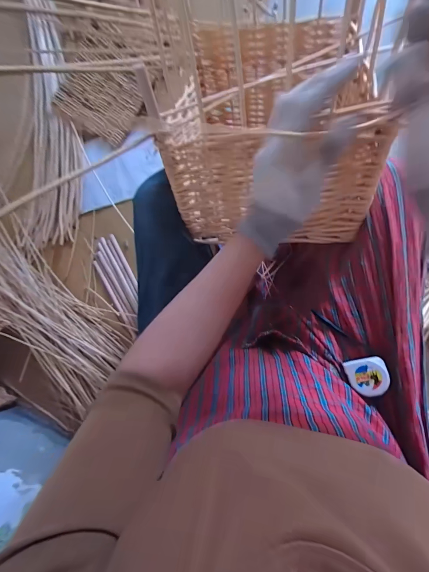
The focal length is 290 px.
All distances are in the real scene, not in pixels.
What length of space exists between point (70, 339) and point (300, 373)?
71.9 centimetres

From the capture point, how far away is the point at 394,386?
392mm

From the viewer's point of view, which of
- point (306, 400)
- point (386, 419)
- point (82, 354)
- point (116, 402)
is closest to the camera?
point (116, 402)

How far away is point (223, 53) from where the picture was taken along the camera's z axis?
519mm

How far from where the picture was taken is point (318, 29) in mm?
479

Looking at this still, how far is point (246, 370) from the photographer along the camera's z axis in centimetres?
41.5

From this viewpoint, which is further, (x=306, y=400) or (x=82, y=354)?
(x=82, y=354)

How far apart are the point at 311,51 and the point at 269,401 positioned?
584 mm

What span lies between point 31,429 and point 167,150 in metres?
0.929

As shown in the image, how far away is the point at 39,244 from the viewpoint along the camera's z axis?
899 mm

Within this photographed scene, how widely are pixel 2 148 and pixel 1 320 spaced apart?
583mm

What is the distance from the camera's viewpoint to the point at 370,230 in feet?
1.367

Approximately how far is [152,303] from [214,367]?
147 millimetres

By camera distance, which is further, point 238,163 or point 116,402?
point 238,163

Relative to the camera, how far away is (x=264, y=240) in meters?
0.300

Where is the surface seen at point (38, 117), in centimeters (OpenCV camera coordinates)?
(-54.5, -52.0, 88.6)

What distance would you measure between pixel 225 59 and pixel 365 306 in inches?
19.58

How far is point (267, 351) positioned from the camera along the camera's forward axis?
1.491 ft

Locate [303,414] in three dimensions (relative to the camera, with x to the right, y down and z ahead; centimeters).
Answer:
(10.4, 15.0, 33.5)

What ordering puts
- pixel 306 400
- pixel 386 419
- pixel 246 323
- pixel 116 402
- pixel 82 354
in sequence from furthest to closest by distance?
1. pixel 82 354
2. pixel 246 323
3. pixel 386 419
4. pixel 306 400
5. pixel 116 402

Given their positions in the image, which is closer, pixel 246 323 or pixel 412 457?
pixel 412 457

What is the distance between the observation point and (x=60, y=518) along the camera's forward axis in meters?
0.183

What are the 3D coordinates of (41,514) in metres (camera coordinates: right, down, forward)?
(-0.116, 0.153, 0.192)
